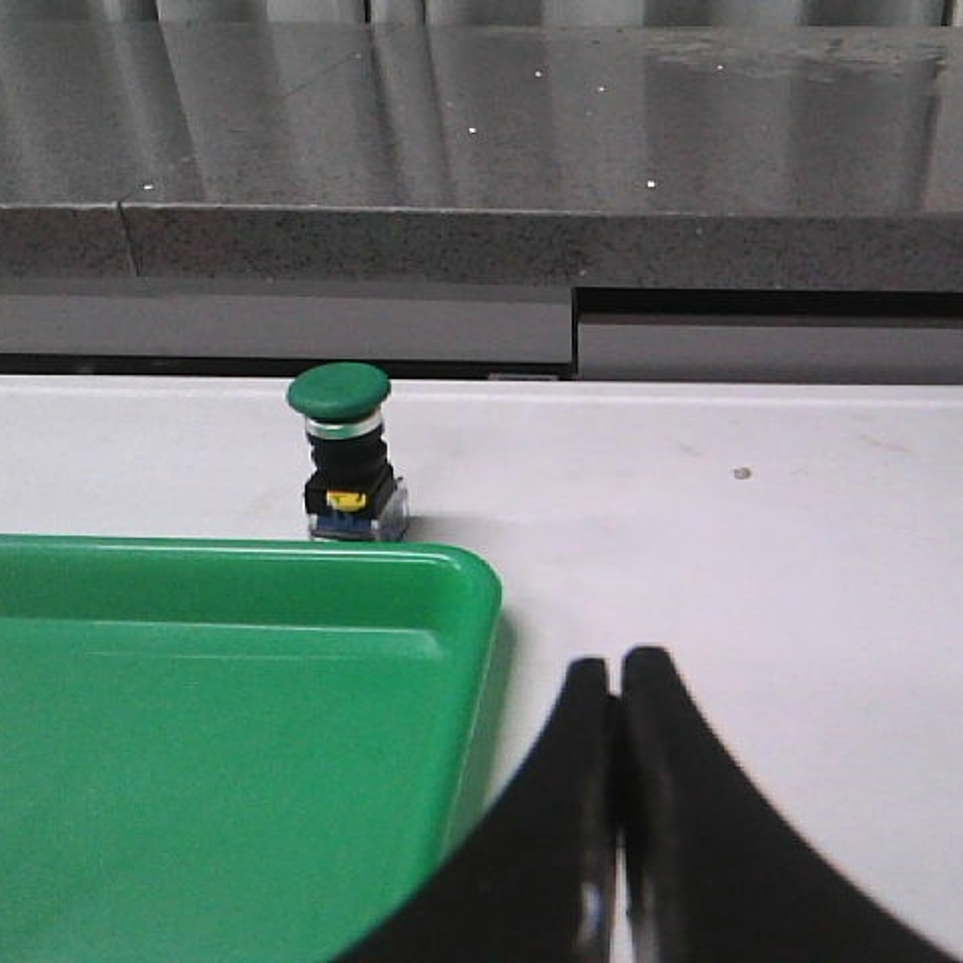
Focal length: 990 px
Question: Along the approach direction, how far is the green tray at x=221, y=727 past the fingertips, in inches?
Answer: 7.0 in forward.

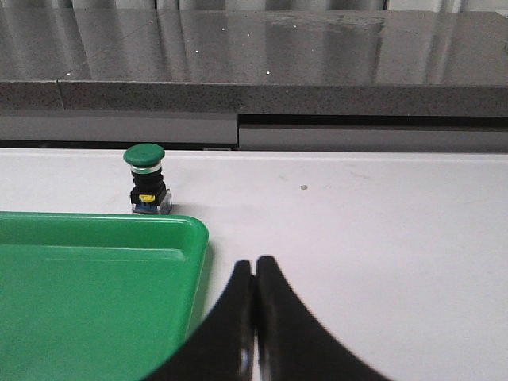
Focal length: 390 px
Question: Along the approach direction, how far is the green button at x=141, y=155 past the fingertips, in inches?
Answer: 10.2 in forward.

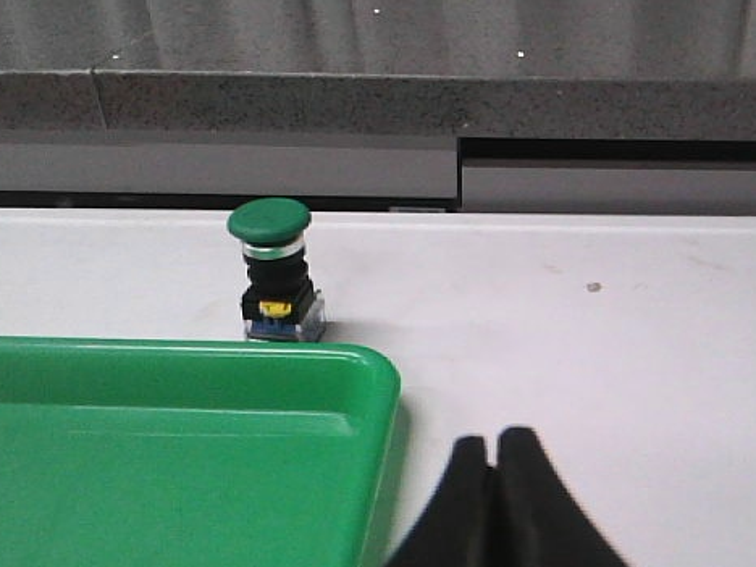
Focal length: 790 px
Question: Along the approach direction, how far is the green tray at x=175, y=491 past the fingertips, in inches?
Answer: 7.0 in forward.

